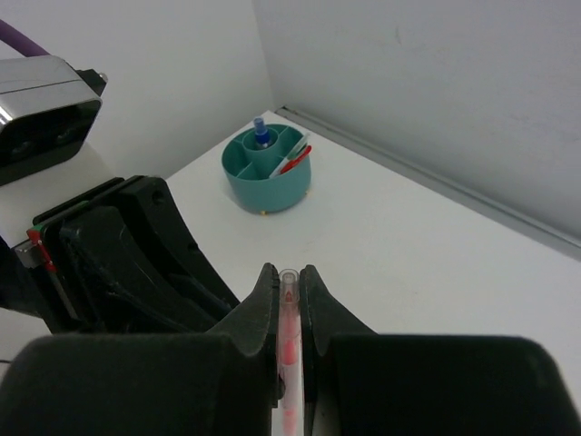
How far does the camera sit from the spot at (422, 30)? The distance from the camera to the spot at (422, 30) is 53.6 centimetres.
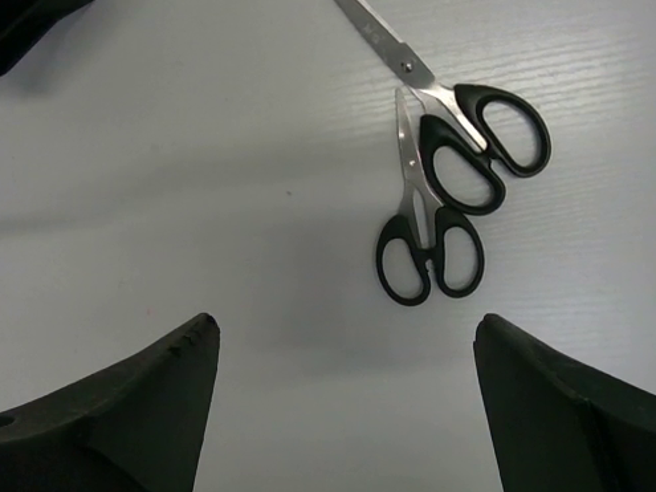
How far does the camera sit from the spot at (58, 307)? The distance from the camera to the spot at (58, 307) is 32.6 centimetres.
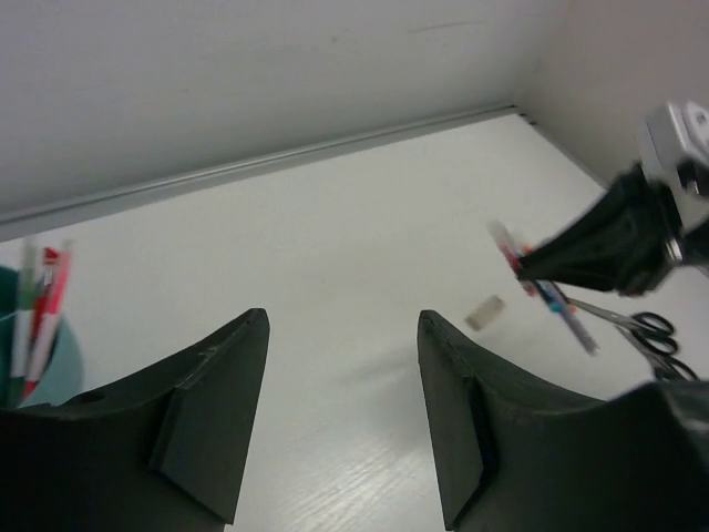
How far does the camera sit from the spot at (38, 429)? The distance from the camera to the spot at (38, 429) is 4.5 centimetres.
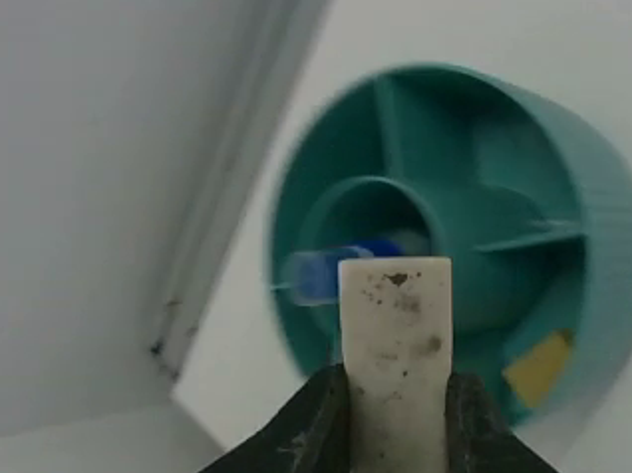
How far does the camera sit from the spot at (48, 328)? The distance from the camera to the spot at (48, 328) is 53.5 centimetres.
